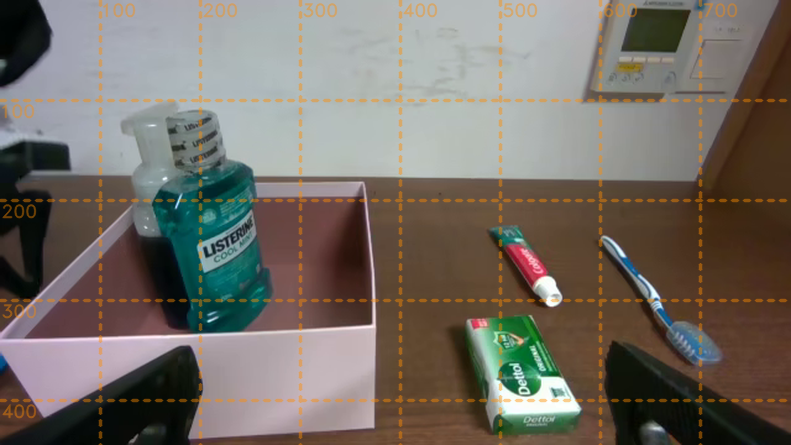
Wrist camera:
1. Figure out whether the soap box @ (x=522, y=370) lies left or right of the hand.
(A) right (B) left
A
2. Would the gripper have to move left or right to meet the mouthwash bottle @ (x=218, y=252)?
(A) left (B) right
A
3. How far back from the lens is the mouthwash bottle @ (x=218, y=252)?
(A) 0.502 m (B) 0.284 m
B
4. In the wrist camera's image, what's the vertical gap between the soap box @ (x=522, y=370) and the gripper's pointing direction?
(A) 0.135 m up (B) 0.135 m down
B
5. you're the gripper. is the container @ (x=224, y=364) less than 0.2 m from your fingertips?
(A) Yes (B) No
A
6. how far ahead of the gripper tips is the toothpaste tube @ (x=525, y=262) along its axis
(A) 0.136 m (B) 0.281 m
B
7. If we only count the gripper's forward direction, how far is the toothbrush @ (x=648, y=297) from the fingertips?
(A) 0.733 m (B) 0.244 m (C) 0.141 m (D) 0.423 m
B
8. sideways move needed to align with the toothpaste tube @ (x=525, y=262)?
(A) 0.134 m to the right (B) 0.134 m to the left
A
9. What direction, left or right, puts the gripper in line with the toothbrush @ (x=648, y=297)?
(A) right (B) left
A
